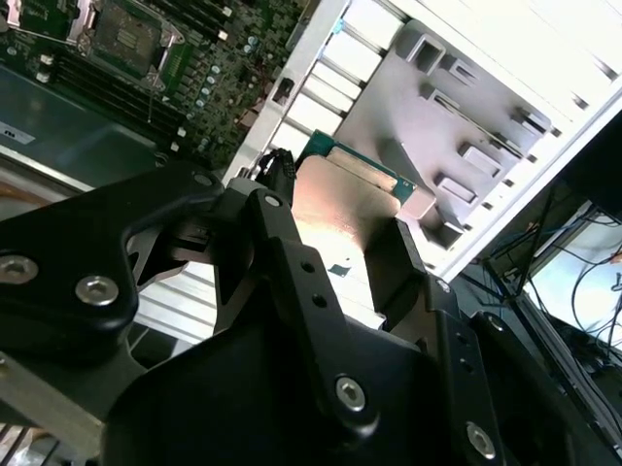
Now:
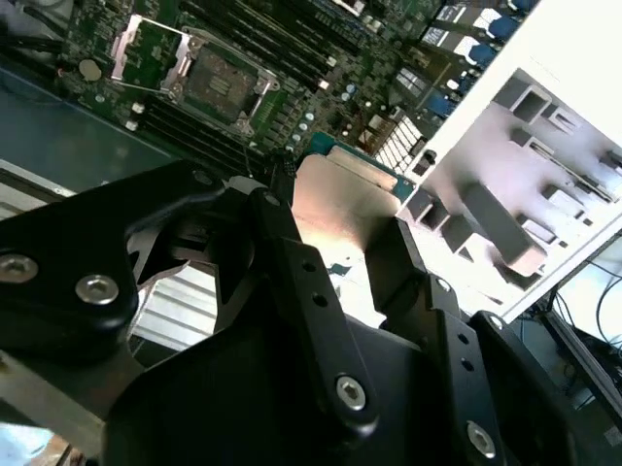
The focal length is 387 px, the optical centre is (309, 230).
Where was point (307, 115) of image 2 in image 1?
[213, 68]
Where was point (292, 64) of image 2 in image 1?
[194, 17]
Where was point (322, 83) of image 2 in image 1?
[220, 34]
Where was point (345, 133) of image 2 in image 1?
[251, 86]
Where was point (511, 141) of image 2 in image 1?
[421, 96]
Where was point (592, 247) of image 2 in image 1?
[516, 209]
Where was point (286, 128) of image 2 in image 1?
[196, 82]
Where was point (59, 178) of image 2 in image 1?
out of view
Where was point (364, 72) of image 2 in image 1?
[265, 24]
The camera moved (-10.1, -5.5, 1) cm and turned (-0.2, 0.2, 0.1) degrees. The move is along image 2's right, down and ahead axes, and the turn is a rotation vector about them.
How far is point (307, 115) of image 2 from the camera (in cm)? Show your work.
In image 1: (213, 68)
Lens distortion: small
Without the rotation = (213, 68) rotated by (0.2, -0.2, -0.1) degrees = (211, 66)
Shift in x = 211 - 307 = -96 px
Pixels from centre = 211 - 309 = -98 px
Depth = (focal length * move right - pixels from centre * move ahead) / shift = (387 * (-10.1) - (-98) * 1) / (-96) = (-3908.7 - (-98)) / (-96) = -3810.7 / (-96) = 39.7 cm
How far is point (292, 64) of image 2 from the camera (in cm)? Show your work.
In image 1: (194, 17)
Lens distortion: small
Without the rotation = (194, 17) rotated by (0.2, -0.2, -0.1) degrees = (192, 15)
Shift in x = 192 - 292 = -100 px
Pixels from centre = 192 - 309 = -117 px
Depth = (focal length * move right - pixels from centre * move ahead) / shift = (387 * (-10.1) - (-117) * 1) / (-100) = (-3908.7 - (-117)) / (-100) = -3791.7 / (-100) = 37.9 cm
